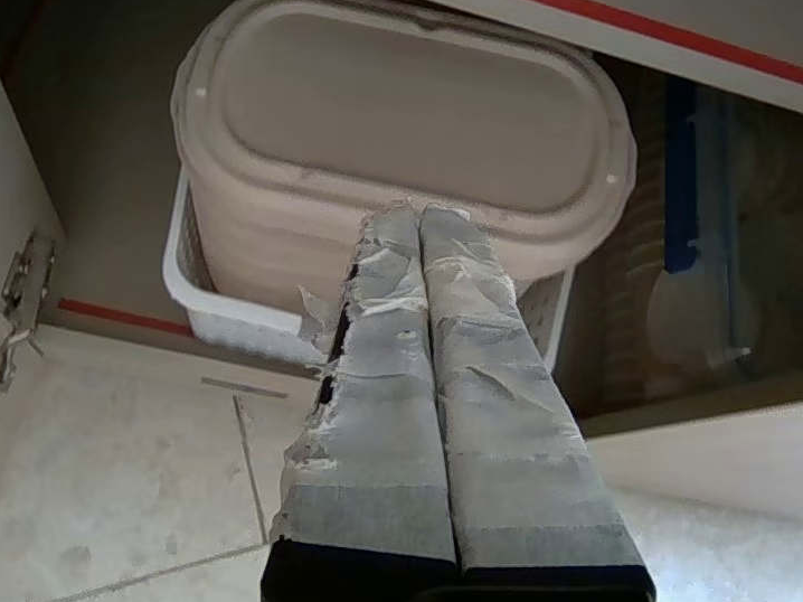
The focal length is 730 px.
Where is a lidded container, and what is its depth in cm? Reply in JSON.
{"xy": [400, 96], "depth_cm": 36.3}
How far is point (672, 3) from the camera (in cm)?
28.8
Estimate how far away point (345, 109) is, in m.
0.36
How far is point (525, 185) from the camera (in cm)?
35.3
